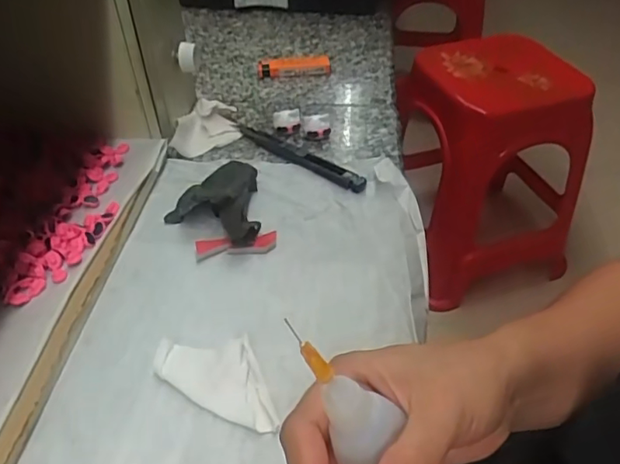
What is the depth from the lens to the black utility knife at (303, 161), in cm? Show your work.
Edge pixels: (237, 125), (366, 187)
Physical span across the line of sight: about 12.3 cm
Apparent span = sqrt((366 - 237)^2 + (187 - 125)^2) = 143 px
Focal length: about 550 px
Distance = focal length * physical span / apparent span = 550 * 12.3 / 143 = 47.3 cm
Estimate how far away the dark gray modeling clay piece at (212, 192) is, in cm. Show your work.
Edge pixels: (164, 221), (260, 222)
Physical span across the line of sight: about 7.2 cm
Apparent span = sqrt((260 - 164)^2 + (222 - 221)^2) = 96 px
Distance = focal length * physical span / apparent span = 550 * 7.2 / 96 = 41.2 cm
